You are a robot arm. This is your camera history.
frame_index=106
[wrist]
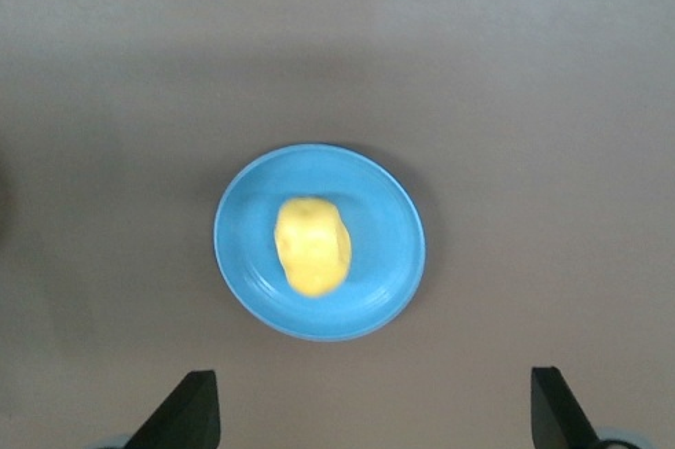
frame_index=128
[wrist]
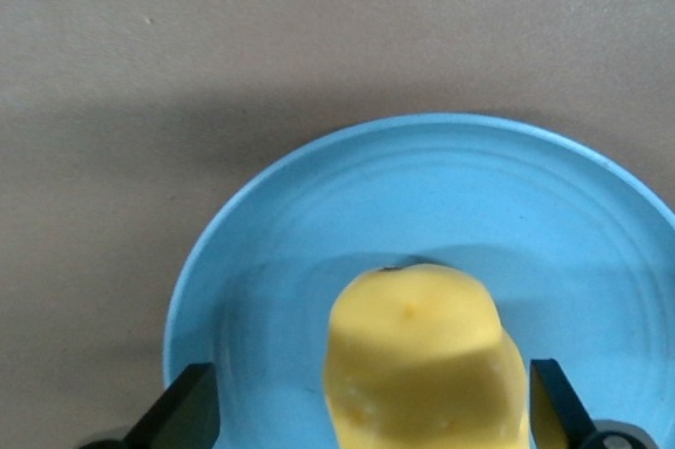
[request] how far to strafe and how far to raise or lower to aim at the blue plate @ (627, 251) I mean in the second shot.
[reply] 83 mm right, 36 mm up
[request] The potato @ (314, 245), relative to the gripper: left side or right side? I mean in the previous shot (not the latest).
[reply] left
